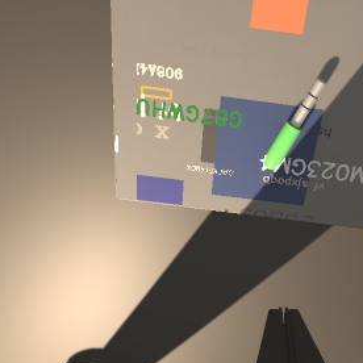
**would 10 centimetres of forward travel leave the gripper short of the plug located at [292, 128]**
yes

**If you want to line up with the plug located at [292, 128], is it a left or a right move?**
right

